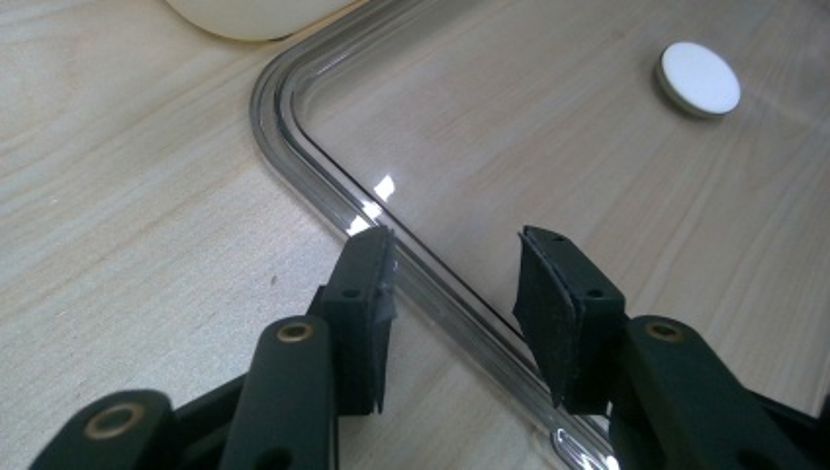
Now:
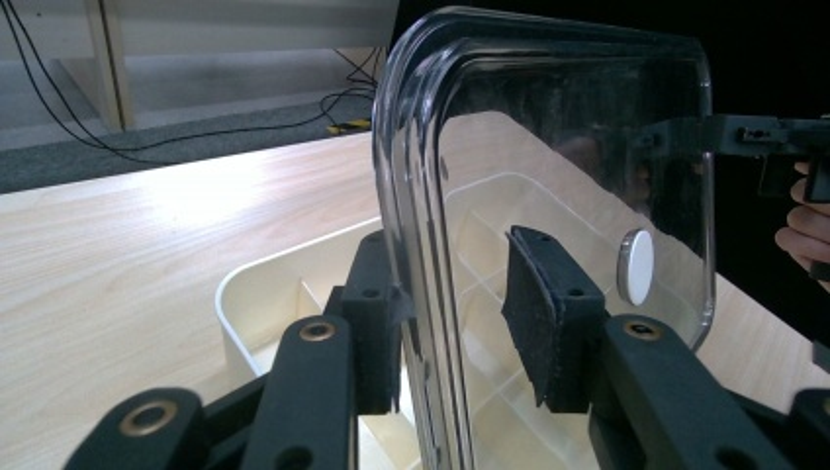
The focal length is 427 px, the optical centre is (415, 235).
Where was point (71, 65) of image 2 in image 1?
out of view
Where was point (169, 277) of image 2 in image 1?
out of view
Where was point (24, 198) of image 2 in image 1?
out of view
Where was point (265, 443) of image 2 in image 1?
on the gripper
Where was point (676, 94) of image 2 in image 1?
out of view
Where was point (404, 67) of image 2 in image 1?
moved
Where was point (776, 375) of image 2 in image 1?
out of view
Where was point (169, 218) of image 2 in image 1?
out of view
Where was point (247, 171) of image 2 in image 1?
out of view
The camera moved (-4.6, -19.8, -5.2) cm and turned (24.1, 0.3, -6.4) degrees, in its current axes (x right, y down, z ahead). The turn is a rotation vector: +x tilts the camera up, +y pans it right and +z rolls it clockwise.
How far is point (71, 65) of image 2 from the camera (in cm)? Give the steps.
Match in image 1: out of view, so can't triangulate
Depth by eye ≈ 131.2 cm
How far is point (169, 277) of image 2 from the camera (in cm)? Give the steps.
Match in image 1: out of view, so can't triangulate
Depth by eye ≈ 29.9 cm
